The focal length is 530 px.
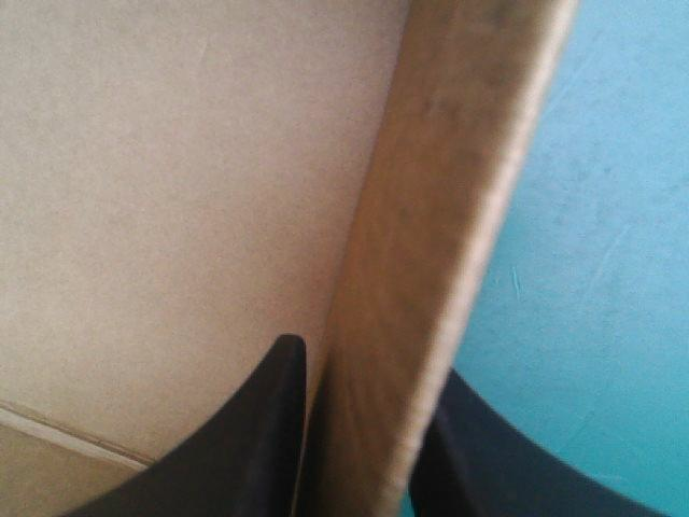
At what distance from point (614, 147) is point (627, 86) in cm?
1.7

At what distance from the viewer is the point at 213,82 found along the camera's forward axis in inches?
6.23

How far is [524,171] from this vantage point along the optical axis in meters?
0.162

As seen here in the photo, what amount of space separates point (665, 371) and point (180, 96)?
0.579 feet

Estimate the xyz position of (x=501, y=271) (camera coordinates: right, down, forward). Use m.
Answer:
(0.050, 0.012, 0.171)

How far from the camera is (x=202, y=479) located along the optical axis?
6.7cm

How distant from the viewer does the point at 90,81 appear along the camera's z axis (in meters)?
0.161

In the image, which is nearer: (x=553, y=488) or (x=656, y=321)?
(x=553, y=488)

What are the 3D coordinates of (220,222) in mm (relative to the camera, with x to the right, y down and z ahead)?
(-39, -4, 169)

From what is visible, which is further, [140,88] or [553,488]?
[140,88]

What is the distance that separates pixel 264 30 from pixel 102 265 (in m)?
0.091

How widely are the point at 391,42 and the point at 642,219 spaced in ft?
0.304

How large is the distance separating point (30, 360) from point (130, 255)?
54 millimetres

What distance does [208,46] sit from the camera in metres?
0.156

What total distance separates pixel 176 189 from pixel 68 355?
0.234 ft

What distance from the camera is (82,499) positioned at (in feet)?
0.599

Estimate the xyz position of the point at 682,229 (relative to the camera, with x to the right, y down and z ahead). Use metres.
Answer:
(0.103, -0.001, 0.163)

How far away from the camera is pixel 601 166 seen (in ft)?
0.526

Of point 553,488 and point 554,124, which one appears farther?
point 554,124

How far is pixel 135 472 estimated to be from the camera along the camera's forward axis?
0.188 meters

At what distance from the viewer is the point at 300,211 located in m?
0.166
